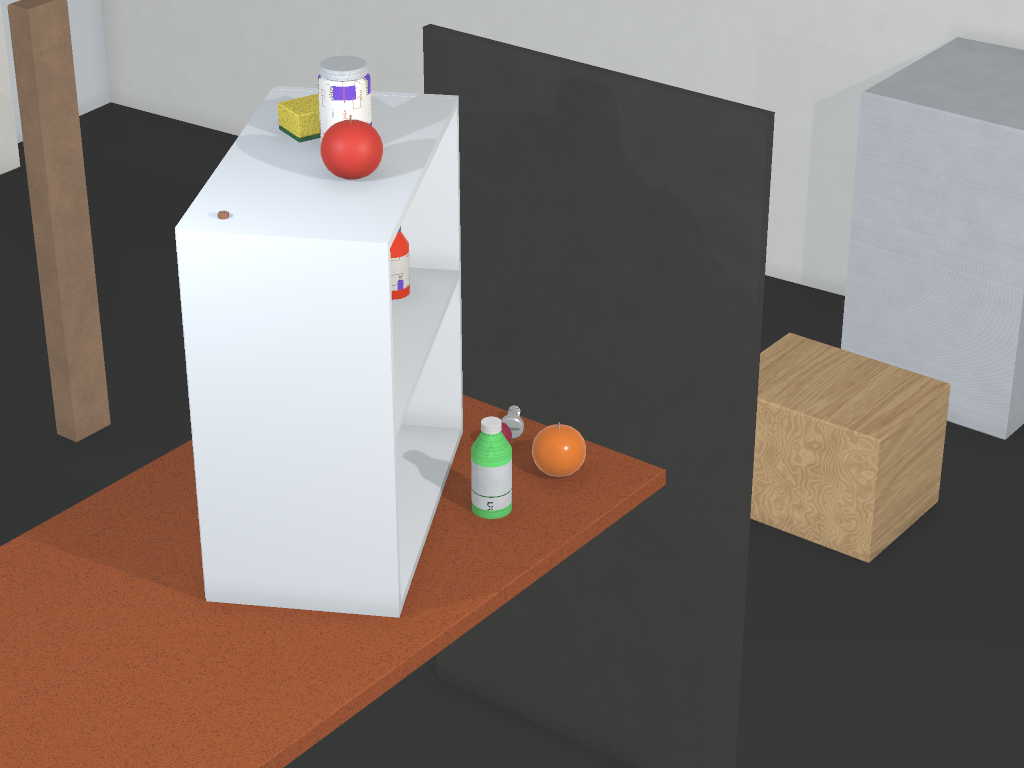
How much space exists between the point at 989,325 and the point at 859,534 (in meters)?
0.696

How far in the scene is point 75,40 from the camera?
681.0 cm

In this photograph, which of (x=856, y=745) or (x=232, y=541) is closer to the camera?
(x=232, y=541)

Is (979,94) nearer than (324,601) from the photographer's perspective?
No

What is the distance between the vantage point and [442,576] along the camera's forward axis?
10.146 feet

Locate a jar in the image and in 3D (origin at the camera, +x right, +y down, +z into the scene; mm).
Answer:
[343,91], at (-229, -397, 2938)

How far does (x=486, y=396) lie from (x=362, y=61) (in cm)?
103.4

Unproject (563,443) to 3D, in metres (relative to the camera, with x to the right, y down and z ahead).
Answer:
(0.078, 0.091, 3.291)

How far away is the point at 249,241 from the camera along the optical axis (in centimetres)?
275.8

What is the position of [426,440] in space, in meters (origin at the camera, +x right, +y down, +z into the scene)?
(-0.135, 0.089, 3.408)

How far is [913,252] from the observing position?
5034 mm

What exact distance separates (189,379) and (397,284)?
1.473ft

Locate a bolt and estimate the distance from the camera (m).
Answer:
(514, 421), 3.422 m

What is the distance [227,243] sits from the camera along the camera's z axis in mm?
2764

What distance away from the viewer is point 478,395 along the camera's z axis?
388.5 centimetres

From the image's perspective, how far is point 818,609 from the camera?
446.8 centimetres

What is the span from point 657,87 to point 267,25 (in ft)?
10.955

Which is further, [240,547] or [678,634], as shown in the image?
[678,634]

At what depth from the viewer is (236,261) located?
2.775 m
